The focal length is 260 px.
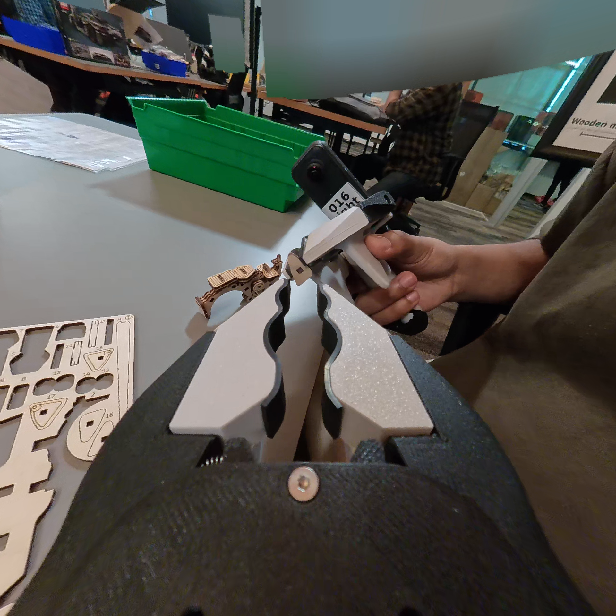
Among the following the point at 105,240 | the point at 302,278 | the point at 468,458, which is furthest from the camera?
the point at 105,240

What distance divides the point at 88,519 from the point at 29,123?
81.3 cm

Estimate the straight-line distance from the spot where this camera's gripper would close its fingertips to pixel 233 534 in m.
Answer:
0.122

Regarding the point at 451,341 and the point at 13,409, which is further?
the point at 451,341

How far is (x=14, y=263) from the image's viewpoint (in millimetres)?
236

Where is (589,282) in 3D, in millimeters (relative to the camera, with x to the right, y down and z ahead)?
(193, -18, 177)

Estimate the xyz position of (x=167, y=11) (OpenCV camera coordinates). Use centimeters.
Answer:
(-234.3, -496.2, 432.3)

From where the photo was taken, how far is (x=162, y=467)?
0.184ft

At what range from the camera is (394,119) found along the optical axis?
5.014 feet

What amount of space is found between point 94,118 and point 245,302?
76.1 cm

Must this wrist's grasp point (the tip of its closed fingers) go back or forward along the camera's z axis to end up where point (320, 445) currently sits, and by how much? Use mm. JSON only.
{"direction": "forward", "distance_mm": 23}

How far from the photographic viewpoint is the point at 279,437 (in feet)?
0.567

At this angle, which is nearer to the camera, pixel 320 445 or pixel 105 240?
pixel 320 445

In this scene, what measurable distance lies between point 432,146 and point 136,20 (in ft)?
7.884

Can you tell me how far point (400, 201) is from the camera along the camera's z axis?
79.06 inches

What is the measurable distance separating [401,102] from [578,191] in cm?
161.9

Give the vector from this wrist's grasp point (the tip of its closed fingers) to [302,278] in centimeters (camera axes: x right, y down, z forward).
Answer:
(-0.3, -0.2, -0.7)

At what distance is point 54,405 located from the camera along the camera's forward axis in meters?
0.156

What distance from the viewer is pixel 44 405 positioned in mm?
155

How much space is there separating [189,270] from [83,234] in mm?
129

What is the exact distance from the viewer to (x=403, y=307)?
0.220m

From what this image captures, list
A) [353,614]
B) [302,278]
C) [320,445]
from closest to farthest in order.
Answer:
[353,614] < [302,278] < [320,445]

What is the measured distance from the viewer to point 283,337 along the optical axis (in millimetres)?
105

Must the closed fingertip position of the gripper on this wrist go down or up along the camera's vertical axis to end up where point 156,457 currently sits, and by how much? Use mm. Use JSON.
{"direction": "down", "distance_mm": 48}

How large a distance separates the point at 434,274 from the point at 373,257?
90 millimetres

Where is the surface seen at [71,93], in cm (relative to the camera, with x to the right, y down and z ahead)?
(-172.9, -156.7, 188.6)

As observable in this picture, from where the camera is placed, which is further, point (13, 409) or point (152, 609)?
point (13, 409)
